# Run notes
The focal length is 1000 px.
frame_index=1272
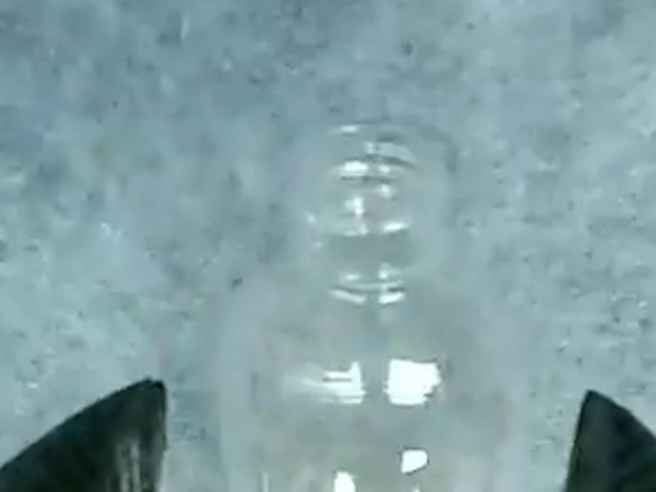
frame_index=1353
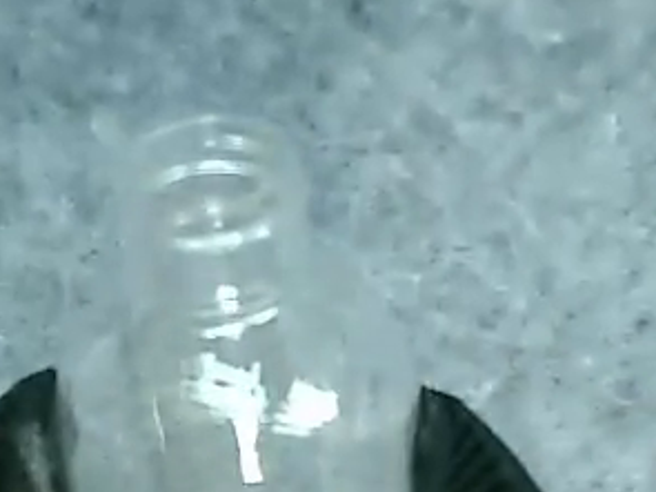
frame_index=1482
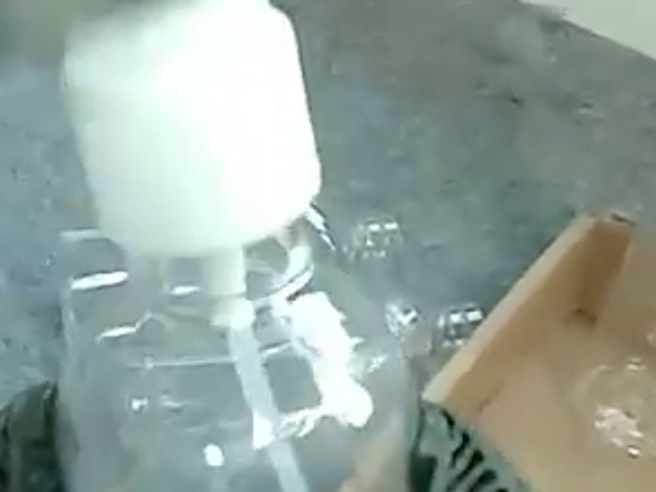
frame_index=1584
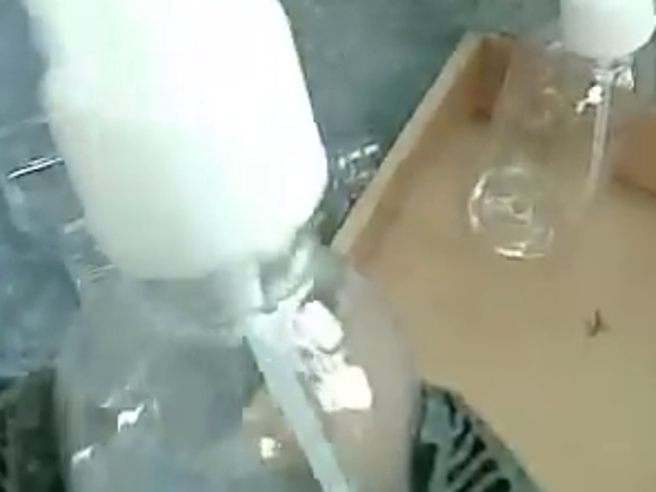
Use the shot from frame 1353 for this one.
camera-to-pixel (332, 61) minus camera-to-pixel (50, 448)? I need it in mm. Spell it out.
Twenty-eight millimetres.
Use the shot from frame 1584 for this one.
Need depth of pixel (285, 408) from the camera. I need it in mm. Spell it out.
One hundred two millimetres.
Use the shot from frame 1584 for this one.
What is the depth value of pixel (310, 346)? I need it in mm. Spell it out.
One hundred two millimetres.
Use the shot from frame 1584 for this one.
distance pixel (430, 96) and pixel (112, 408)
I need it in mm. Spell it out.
Two hundred forty-five millimetres.
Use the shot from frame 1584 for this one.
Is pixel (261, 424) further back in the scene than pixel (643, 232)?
No.
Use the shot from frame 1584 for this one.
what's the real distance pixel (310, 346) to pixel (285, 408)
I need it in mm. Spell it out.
Seven millimetres.
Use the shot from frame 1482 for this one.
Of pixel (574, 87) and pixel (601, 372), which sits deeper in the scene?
Pixel (574, 87).
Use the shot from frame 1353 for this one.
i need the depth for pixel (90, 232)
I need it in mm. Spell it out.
One hundred forty-five millimetres.
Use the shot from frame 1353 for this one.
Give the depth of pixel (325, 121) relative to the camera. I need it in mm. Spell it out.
One hundred forty millimetres.
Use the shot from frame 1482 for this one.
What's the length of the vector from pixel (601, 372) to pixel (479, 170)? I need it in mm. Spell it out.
One hundred five millimetres.
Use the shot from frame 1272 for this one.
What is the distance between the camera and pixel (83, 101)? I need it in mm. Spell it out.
One hundred thirty-eight millimetres.
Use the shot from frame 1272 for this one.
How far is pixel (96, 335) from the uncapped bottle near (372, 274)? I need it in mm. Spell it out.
Forty-six millimetres.
